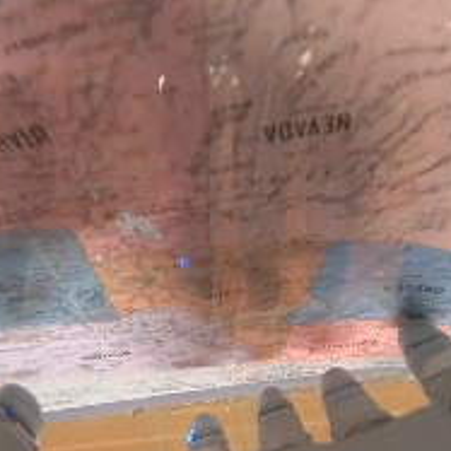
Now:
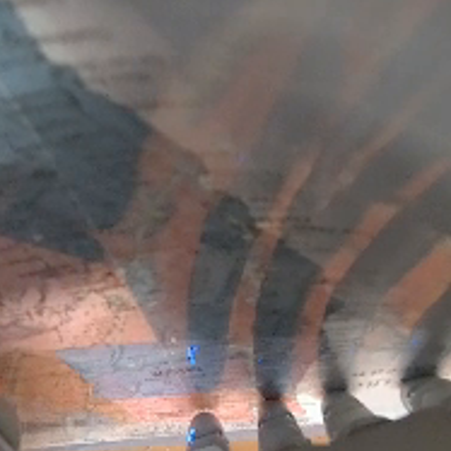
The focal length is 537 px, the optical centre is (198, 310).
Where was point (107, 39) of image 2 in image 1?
out of view
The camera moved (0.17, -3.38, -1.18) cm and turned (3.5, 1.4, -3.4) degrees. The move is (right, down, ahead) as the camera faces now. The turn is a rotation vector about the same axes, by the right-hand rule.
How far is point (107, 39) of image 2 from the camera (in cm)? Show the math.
Same point in image 1: out of view, so can't triangulate
Depth by eye ~ 4.0 cm
